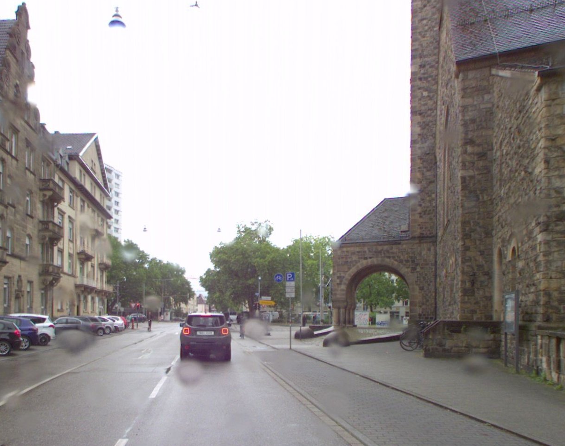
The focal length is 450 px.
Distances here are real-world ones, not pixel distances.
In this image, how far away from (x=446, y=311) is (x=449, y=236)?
3.98 meters

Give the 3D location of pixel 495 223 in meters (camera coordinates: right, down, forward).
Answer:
(7.30, 0.25, 18.00)

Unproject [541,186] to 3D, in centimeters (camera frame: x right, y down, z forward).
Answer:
(573, -65, 1196)

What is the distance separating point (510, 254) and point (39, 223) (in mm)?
34168

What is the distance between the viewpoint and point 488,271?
58.6 feet

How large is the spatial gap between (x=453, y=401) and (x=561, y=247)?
17.7 feet

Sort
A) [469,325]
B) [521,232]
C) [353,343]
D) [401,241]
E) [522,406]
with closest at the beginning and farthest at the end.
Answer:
[522,406]
[521,232]
[469,325]
[353,343]
[401,241]

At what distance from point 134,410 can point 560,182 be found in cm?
1056

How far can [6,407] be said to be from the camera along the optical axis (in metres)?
6.48

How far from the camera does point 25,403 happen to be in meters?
6.69

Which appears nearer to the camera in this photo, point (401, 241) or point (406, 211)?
point (401, 241)

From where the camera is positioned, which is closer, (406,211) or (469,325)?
(469,325)

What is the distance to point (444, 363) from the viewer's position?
13.4m

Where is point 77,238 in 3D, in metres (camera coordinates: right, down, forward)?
(-22.78, 1.46, 47.41)

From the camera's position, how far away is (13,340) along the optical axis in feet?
50.2

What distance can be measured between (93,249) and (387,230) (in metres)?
36.8

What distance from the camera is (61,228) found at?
38.6 metres

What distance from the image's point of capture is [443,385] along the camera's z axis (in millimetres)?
9495

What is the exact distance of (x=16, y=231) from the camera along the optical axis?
1225 inches

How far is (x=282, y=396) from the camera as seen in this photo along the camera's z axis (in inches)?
319

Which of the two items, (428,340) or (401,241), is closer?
(428,340)

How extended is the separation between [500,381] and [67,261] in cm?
4274

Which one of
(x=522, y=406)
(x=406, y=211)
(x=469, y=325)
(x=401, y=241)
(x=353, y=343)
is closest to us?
(x=522, y=406)
